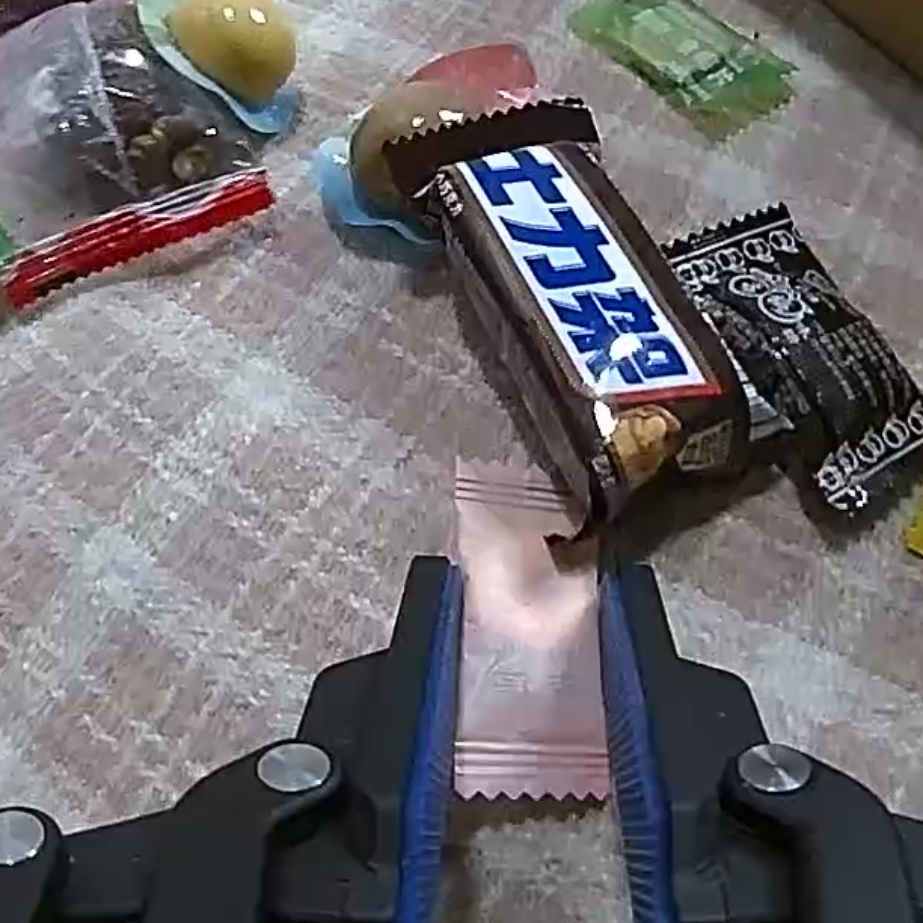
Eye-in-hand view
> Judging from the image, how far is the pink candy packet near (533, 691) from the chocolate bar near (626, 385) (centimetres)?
4.3 cm.
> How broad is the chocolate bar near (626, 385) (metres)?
0.028 m.
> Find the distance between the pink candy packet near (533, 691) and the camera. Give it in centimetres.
11.7 cm.
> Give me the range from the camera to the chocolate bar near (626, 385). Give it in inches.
4.9 in.
